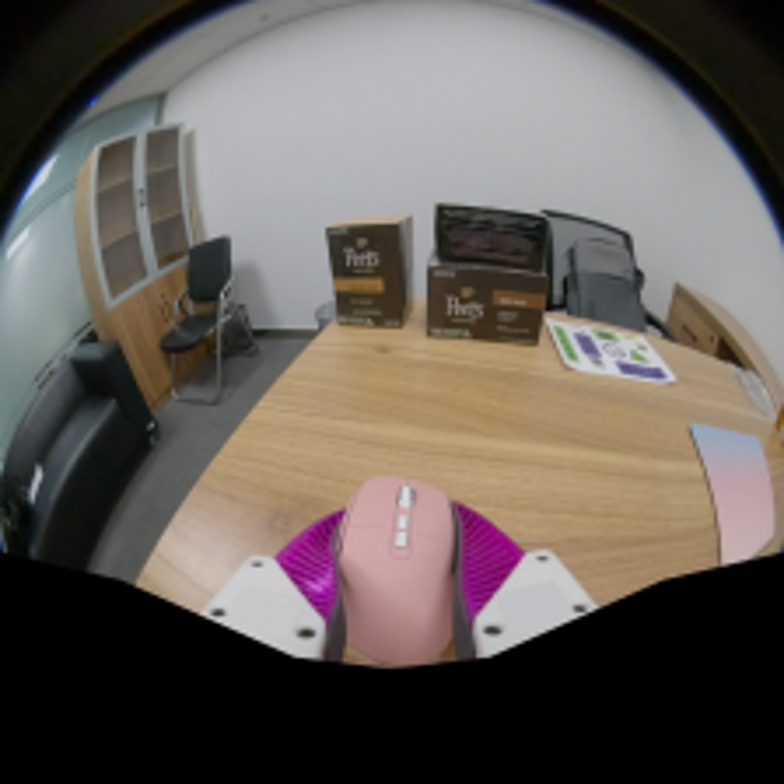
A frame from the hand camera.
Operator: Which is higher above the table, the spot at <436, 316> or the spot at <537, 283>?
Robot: The spot at <537, 283>.
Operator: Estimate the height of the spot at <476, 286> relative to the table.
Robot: 75 mm.
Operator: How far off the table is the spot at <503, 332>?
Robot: 17 mm.
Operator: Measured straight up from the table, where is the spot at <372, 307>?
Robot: 33 mm.
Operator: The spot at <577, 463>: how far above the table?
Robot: 0 mm.
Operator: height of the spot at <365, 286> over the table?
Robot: 64 mm.
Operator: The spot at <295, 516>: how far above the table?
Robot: 0 mm.
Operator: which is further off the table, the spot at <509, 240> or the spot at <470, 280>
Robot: The spot at <509, 240>.
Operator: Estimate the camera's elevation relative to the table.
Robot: 190 mm.
